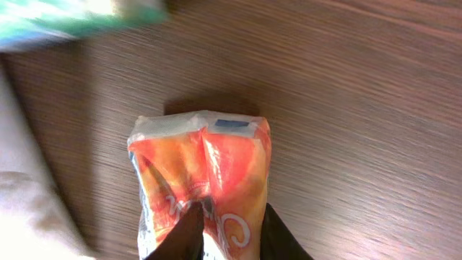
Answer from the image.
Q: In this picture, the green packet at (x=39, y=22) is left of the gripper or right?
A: left
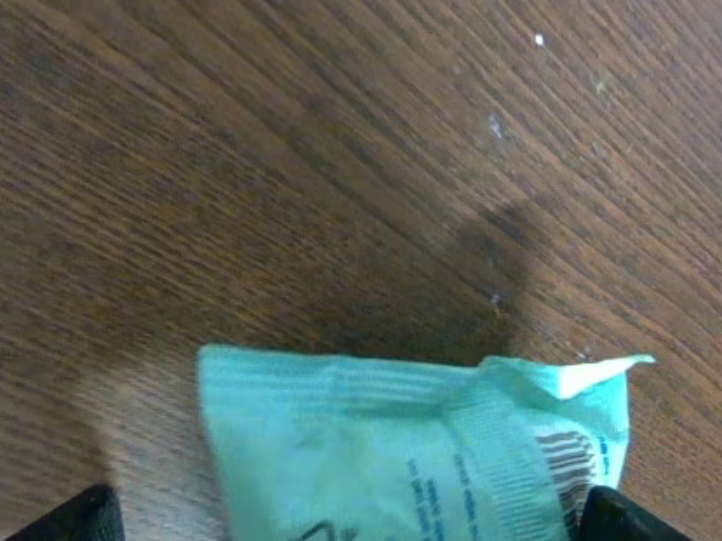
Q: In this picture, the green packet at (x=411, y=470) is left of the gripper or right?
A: right
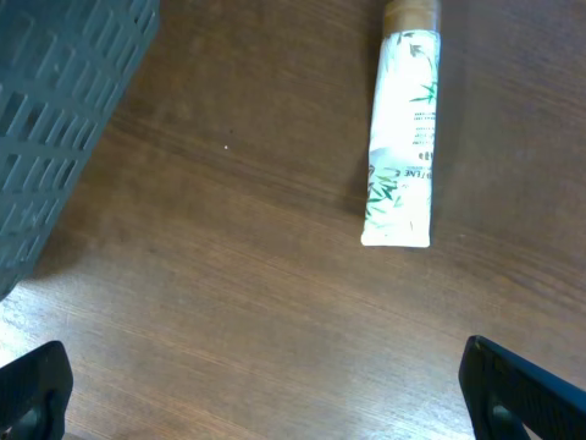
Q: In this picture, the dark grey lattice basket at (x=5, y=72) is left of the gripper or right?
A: left
